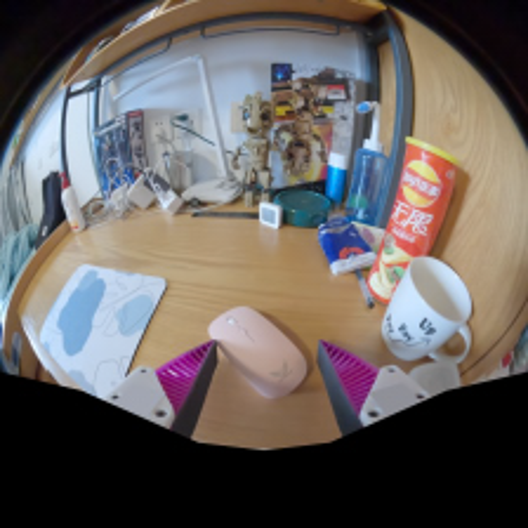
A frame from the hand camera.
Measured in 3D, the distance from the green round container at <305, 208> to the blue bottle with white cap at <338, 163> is 5.2 inches.
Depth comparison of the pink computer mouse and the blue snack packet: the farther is the blue snack packet.
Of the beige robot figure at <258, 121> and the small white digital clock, the small white digital clock is less tall.
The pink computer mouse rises 1.0 inches from the table.
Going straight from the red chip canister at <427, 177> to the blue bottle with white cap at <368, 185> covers 9.0 inches.
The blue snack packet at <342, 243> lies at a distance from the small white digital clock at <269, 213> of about 5.9 inches.
